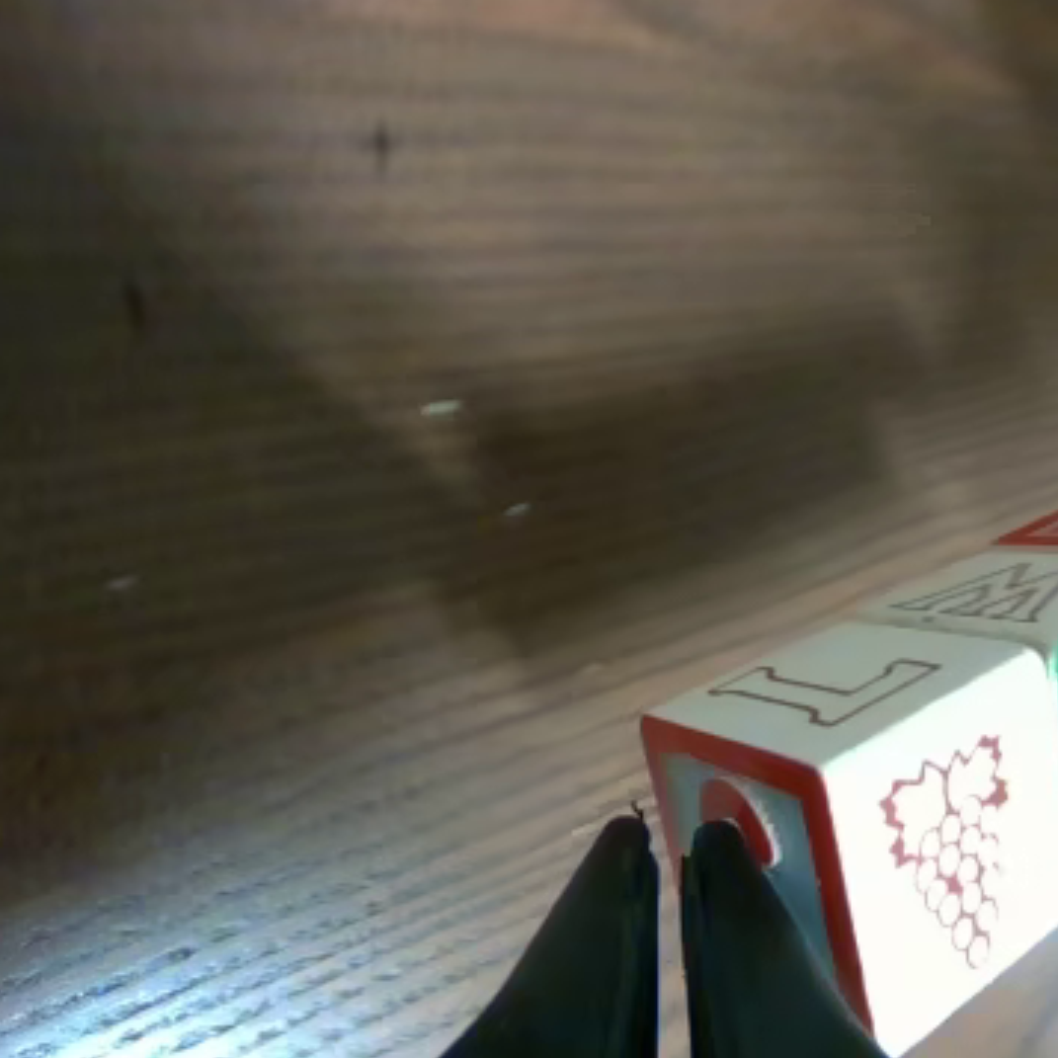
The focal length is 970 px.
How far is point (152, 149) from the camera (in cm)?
11.0
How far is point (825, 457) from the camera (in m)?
0.178
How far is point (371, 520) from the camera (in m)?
0.125
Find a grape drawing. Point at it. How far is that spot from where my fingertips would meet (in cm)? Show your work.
Where the fingertips would meet: at (664, 870), depth: about 9.5 cm
Grape drawing: at (940, 807), depth: about 8.8 cm
Forward = object depth - fingertip depth = 8.8 - 9.5 = -0.7 cm
Right of the fingertips: about 2.5 cm
Down from the fingertips: about -0.8 cm
Straight-line distance = sqrt(forward^2 + right^2 + down^2) = sqrt((-0.7)^2 + 2.5^2 + (-0.8)^2) = 2.7 cm
